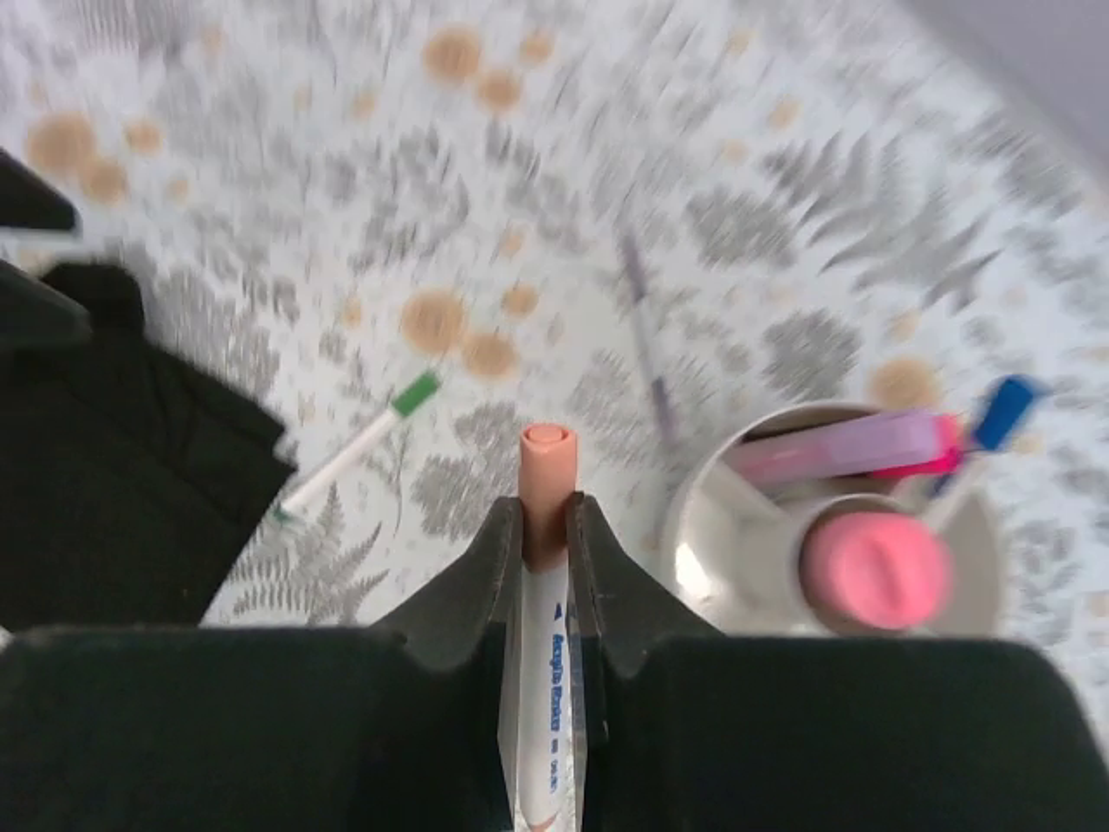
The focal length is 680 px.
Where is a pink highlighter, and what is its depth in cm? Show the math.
Position in the image: (832, 449)
Edges: (838, 422), (843, 475)
Apparent size = √((843 − 838)² + (475 − 422)²) = 53 px
Actual size ≈ 2.4 cm
Depth = focal length × actual size ÷ apparent size = 680 × 2.4 ÷ 53 = 30.8 cm
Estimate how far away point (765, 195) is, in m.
0.426
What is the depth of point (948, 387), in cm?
40.6
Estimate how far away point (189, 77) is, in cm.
44.8
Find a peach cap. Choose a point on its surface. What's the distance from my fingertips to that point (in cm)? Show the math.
Where the fingertips would meet: at (548, 511), depth ≈ 14.9 cm
Peach cap: at (546, 455), depth ≈ 13.9 cm
Ahead = object depth − fingertip depth = 13.9 − 14.9 = -1.0 cm
Right of the fingertips ≈ 0.0 cm
Down from the fingertips ≈ -1.3 cm
Distance = √(ahead² + right² + down²) = √((-1.0)² + 0.0² + (-1.3)²) = 1.6 cm
